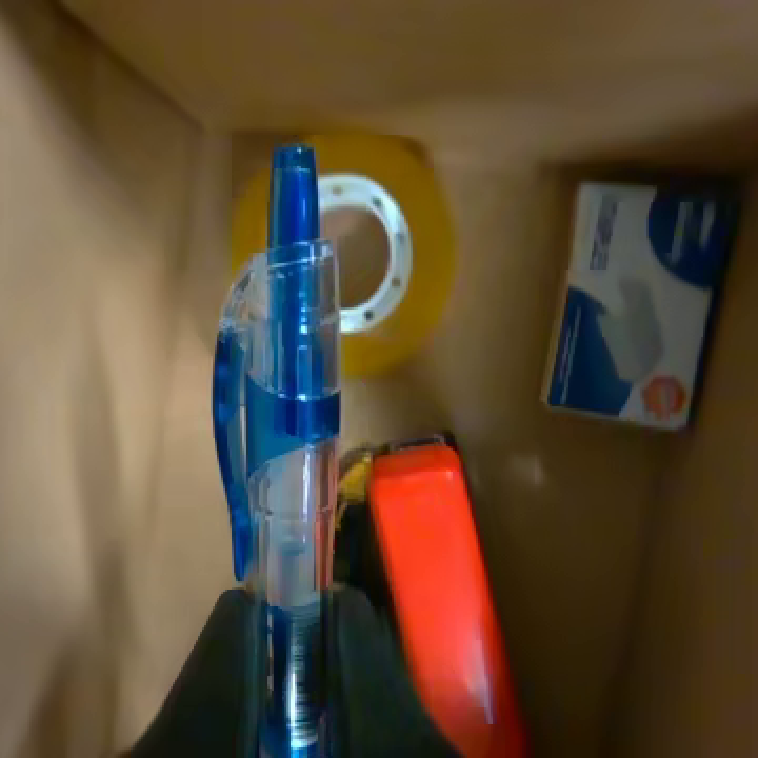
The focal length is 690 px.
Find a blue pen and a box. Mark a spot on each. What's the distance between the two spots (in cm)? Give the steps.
Blue pen: at (278, 358), depth ≈ 7.9 cm
Box: at (651, 234), depth ≈ 14.7 cm
Offset across the image ≈ 8.4 cm
Depth offset = 14.7 - 7.9 = 6.8 cm
Total distance = sqrt(offset across the image^2 + depth offset^2) = sqrt(8.4^2 + 6.8^2) = 10.8 cm
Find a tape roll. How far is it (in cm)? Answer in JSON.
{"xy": [375, 177], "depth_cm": 15.9}
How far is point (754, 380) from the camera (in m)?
0.129
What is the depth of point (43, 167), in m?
0.120
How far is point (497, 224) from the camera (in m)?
0.165
